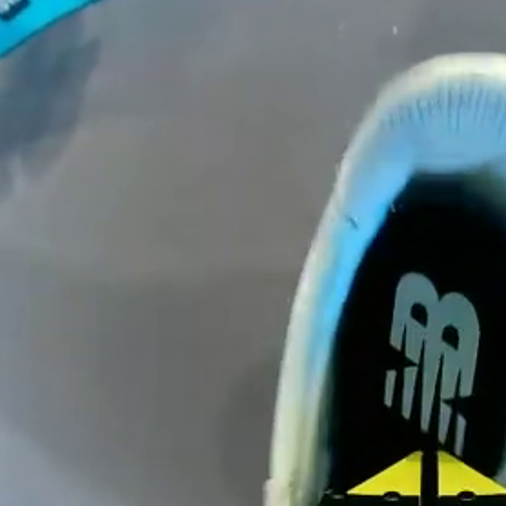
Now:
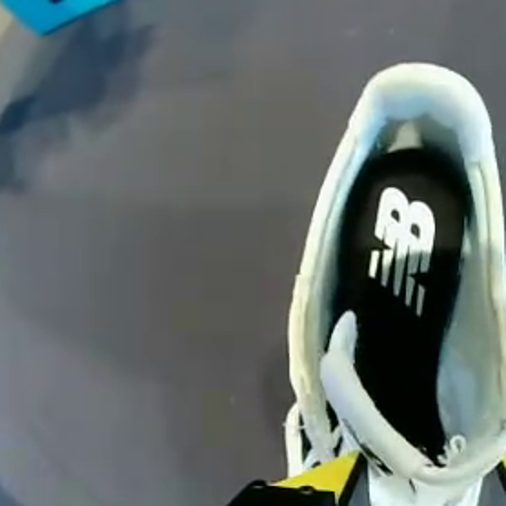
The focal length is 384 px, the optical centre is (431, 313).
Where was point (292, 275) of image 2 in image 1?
[279, 364]
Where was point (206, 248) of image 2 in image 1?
[169, 326]
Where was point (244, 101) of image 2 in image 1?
[208, 128]
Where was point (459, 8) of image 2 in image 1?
[476, 3]
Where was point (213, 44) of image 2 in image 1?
[173, 58]
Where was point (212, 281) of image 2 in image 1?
[180, 369]
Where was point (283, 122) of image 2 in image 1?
[256, 156]
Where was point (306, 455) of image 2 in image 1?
out of view
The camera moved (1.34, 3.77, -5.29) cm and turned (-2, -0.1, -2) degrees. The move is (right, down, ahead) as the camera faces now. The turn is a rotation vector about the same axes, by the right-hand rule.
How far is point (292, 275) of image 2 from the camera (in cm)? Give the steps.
Match in image 1: (279, 364)
Lens distortion: too large to triangulate
Estimated depth ≈ 21.7 cm
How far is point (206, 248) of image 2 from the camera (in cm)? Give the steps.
Match in image 1: (169, 326)
Lens distortion: too large to triangulate
Estimated depth ≈ 21.1 cm
